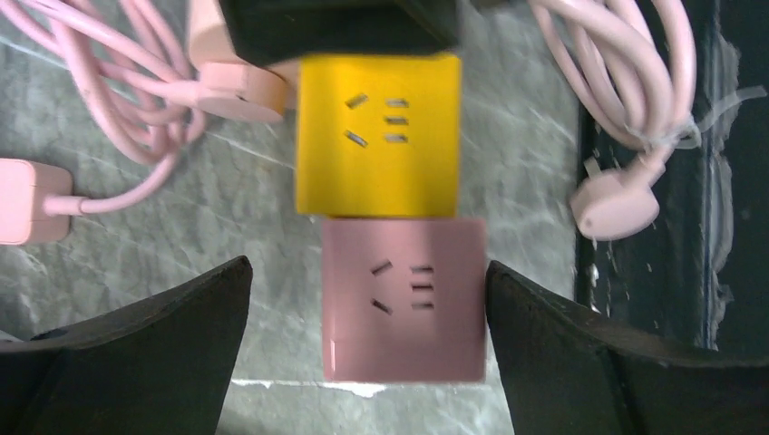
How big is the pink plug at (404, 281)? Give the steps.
True size ~ 5.8 cm
Opposite edges: (404, 220), (404, 381)
Apparent size = 381 - 220 = 161 px
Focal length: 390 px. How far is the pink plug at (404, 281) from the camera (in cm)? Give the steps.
Distance from the camera = focal length * true size / apparent size = 390 * 5.8 / 161 = 14.0 cm
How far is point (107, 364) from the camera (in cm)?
7.1
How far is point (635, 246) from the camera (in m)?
0.215
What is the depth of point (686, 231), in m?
0.214
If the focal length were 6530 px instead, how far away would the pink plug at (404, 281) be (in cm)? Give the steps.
Distance from the camera = focal length * true size / apparent size = 6530 * 5.8 / 161 = 235.2 cm
